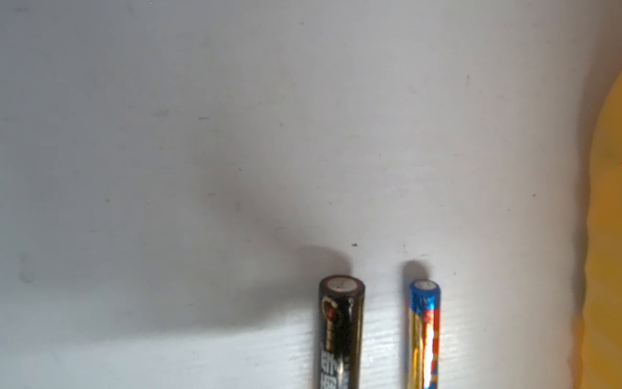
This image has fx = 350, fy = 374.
**Looking at this photo, what's the depth of the white table at (58, 115)? No need to be exact. Reply in plain English.**
4 in from the camera.

**How far does the surface at (70, 165) lie from the point of view of this shot? No need to be exact. Reply in plain English.**
Around 4 in.

**distance from camera to the surface at (587, 79)? No need to be exact. Reply in plain English.**
The surface at (587, 79) sits about 4 in away.

**Give the 3D distance separating the surface at (176, 387) and the white table at (58, 115). No need to be exact. Reply in plain English.**
Looks like 3 in.

**Need depth of the surface at (128, 229) from the camera. No need to be exact. Reply in plain English.**
Around 4 in.

**distance from the surface at (128, 229) to the surface at (344, 55)? No need to be exact. Reply in plain English.**
3 in or so.

